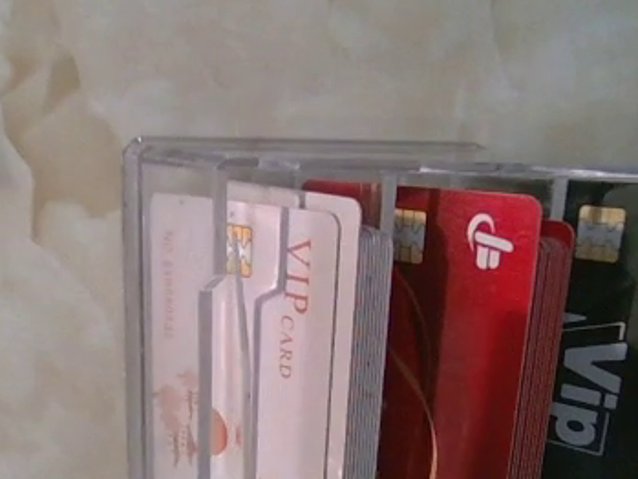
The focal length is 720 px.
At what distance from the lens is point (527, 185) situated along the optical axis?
14.7 cm

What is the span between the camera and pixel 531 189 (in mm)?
148

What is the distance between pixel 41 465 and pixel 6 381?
2.6 centimetres

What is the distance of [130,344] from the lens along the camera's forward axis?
0.607ft

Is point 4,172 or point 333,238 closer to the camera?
point 333,238

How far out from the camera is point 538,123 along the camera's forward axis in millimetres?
208

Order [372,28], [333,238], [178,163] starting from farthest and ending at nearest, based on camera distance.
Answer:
[372,28], [178,163], [333,238]

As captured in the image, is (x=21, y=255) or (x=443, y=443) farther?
(x=21, y=255)

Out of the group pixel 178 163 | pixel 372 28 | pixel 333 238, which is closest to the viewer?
pixel 333 238

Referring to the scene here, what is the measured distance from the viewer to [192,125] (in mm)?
182

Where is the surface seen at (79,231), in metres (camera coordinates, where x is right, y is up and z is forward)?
(-0.061, 0.002, 0.178)

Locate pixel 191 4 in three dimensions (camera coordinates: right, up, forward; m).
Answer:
(-0.031, 0.056, 0.178)

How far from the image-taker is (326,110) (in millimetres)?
191

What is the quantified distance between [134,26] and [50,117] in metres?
0.030

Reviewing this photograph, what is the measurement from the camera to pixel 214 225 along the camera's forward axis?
0.156m

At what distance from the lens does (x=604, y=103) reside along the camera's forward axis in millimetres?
212

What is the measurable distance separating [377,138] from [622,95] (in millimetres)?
71

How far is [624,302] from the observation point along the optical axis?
0.500ft

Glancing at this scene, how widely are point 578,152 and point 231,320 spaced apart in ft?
0.374

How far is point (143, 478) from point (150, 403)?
0.081ft

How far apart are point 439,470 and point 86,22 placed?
0.430 ft

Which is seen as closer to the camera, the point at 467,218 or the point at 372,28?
the point at 467,218

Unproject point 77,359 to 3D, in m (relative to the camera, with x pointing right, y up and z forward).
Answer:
(-0.064, -0.032, 0.183)
